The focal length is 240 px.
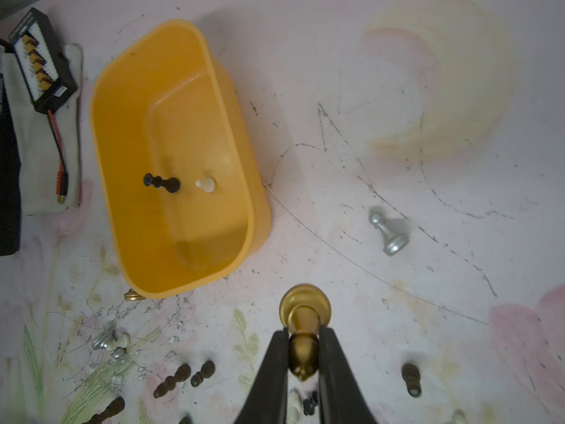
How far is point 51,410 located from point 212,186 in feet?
1.394

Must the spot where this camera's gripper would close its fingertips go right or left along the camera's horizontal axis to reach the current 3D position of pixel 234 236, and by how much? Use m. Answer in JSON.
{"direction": "left", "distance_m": 0.063}

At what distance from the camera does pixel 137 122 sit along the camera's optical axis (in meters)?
0.322

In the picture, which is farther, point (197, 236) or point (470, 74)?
point (197, 236)

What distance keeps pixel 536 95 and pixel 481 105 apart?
40 mm

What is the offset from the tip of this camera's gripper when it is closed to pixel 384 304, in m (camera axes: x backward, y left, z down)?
(-0.128, -0.091, 0.035)

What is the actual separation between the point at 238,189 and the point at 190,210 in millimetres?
72

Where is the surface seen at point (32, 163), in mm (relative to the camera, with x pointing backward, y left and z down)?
(-392, 381, -69)

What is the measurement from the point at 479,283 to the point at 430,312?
1.86 inches

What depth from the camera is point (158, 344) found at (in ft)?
1.063

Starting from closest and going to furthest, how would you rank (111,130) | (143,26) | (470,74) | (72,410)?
(470,74), (111,130), (143,26), (72,410)

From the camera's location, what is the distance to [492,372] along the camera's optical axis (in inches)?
7.53

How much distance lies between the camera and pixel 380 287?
226 millimetres

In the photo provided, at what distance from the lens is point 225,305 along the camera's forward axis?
28.9 cm

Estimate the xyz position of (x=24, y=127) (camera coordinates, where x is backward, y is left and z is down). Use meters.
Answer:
(-0.412, 0.414, -0.128)

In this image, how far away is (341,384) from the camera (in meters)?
0.065

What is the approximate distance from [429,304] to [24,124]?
62.3cm

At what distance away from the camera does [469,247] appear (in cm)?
19.9

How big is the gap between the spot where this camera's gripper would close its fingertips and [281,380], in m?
0.028

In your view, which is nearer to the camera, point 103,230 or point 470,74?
point 470,74

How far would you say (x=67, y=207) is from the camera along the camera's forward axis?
0.385m

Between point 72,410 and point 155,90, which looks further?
point 72,410

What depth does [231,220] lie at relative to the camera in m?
0.284

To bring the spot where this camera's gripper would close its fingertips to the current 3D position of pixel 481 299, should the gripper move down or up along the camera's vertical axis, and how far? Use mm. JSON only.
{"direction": "down", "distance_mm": 22}

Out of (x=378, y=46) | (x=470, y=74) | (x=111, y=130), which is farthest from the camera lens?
(x=111, y=130)

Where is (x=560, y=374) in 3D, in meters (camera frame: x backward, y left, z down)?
(-0.175, -0.221, 0.120)

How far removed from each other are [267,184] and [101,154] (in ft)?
0.603
